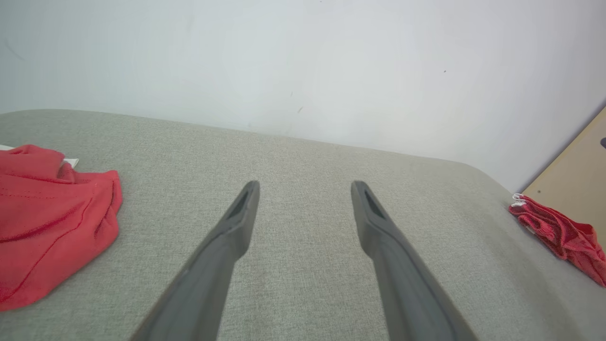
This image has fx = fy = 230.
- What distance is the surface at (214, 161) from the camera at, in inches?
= 12.2
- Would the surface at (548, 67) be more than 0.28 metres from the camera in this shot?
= yes
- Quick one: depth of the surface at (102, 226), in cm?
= 18.5
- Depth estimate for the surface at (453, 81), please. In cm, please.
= 64.4
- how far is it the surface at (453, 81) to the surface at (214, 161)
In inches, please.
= 26.9
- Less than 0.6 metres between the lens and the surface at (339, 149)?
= yes
